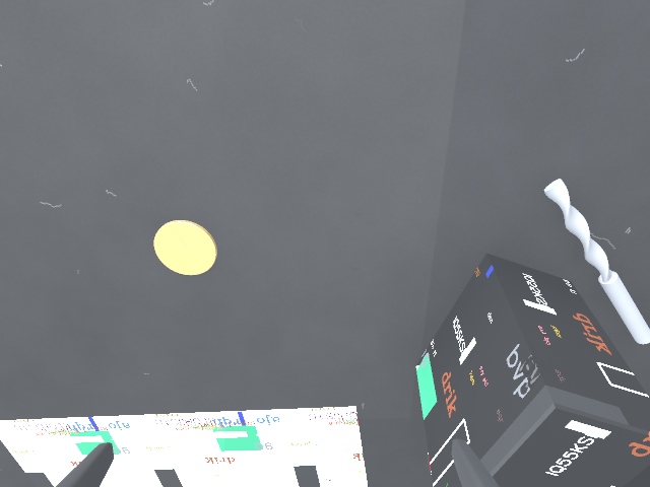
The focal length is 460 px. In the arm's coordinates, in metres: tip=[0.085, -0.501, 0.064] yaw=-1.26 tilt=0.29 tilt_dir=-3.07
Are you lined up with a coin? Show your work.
Coin: at (185, 248)
Going straight down, the gripper lands at: (312, 263)
Offset right in the image ≈ -0.052 m
Offset up in the image ≈ 0.006 m
Image right, in the arm's axes = (cos(yaw), sin(yaw)) = (cos(-1.26), sin(-1.26)) = (0.306, -0.952)
Image up, in the arm's axes = (-sin(yaw), cos(yaw)) = (0.952, 0.306)
Move = offset right × image right + offset up × image up = -0.052 × (0.306, -0.952) + 0.006 × (0.952, 0.306) = (-0.010, 0.051) m
Target = tip + move = (0.085, -0.501) + (-0.010, 0.051) = (0.075, -0.450) m
Length of the move = √((-0.010)² + 0.051²) = 0.052 m
Lined up (within 0.02 m)? 0.052 ≥ 0.02, so no
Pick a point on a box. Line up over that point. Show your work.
Box: at (531, 387)
Going straight down, the gripper lands at: (312, 263)
Offset right in the image ≈ 0.068 m
Offset up in the image ≈ 0.003 m
Image right, in the arm's axes = (cos(yaw), sin(yaw)) = (cos(-1.26), sin(-1.26)) = (0.306, -0.952)
Image up, in the arm's axes = (-sin(yaw), cos(yaw)) = (0.952, 0.306)
Move = offset right × image right + offset up × image up = 0.068 × (0.306, -0.952) + 0.003 × (0.952, 0.306) = (0.024, -0.064) m
Target = tip + move = (0.085, -0.501) + (0.024, -0.064) = (0.109, -0.565) m
Length of the move = √(0.024² + (-0.064)²) = 0.068 m
Lined up already (within 0.02 m)? 0.068 ≥ 0.02, so no
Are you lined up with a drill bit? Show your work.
Drill bit: at (600, 264)
Going straight down, the gripper lands at: (312, 263)
Offset right in the image ≈ 0.112 m
Offset up in the image ≈ 0.008 m
Image right, in the arm's axes = (cos(yaw), sin(yaw)) = (cos(-1.26), sin(-1.26)) = (0.306, -0.952)
Image up, in the arm's axes = (-sin(yaw), cos(yaw)) = (0.952, 0.306)
Move = offset right × image right + offset up × image up = 0.112 × (0.306, -0.952) + 0.008 × (0.952, 0.306) = (0.042, -0.104) m
Target = tip + move = (0.085, -0.501) + (0.042, -0.104) = (0.127, -0.605) m
Length of the move = √(0.042² + (-0.104)²) = 0.112 m
Lined up (within 0.02 m)? 0.112 ≥ 0.02, so no
